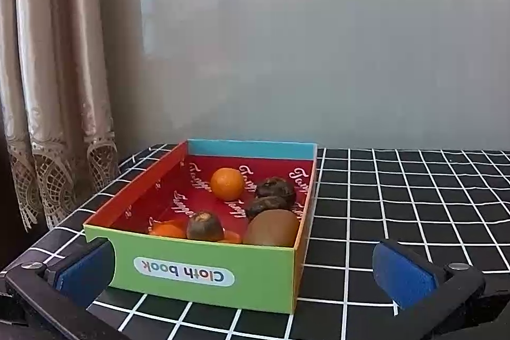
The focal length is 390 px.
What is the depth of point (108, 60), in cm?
73.6
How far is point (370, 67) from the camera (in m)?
0.630
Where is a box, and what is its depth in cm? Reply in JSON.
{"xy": [244, 277], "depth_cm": 26.5}
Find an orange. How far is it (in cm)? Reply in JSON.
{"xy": [226, 182], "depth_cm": 45.1}
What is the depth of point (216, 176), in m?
0.456
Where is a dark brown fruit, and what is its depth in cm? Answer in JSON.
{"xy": [203, 226], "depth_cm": 31.3}
